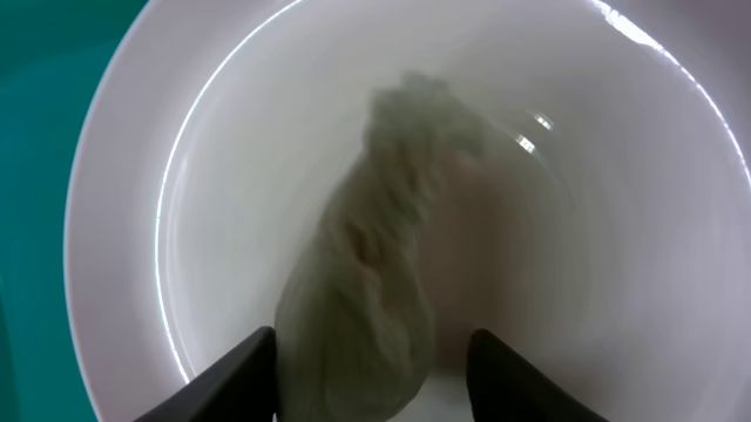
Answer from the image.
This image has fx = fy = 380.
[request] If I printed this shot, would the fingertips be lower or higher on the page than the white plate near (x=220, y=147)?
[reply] Lower.
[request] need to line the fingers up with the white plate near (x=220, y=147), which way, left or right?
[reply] Left.
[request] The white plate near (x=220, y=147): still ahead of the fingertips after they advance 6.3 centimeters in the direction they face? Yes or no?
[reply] No.
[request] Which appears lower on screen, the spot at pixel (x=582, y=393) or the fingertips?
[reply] The spot at pixel (x=582, y=393).
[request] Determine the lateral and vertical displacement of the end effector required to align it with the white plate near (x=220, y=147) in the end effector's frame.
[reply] 4.3 centimeters to the left, 4.2 centimeters up.
